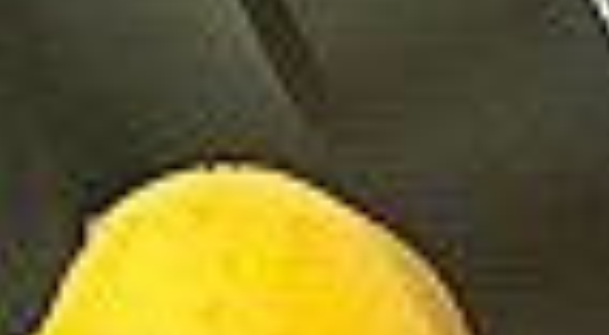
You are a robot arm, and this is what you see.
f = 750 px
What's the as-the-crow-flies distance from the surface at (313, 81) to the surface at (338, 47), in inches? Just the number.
0.6
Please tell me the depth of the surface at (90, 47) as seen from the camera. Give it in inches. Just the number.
12.2
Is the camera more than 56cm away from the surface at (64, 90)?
no
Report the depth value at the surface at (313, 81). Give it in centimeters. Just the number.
28.2
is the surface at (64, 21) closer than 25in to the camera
yes
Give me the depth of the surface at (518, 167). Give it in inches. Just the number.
10.4
